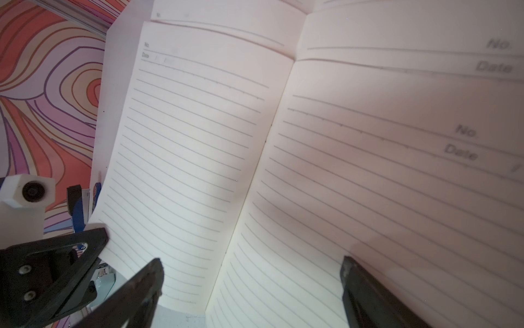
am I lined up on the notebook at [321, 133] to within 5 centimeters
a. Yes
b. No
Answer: b.
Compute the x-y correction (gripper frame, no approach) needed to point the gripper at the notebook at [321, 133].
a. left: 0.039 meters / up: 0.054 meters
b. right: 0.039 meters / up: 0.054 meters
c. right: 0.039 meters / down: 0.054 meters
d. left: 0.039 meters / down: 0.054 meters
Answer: b.
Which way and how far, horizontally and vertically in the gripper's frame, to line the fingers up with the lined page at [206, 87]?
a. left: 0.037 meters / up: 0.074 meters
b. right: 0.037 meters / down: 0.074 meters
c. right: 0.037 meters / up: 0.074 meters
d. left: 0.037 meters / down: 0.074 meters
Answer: a.
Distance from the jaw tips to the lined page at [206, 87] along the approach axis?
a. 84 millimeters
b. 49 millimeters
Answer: a.
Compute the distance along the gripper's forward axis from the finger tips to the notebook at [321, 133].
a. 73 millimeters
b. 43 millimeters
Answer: b.
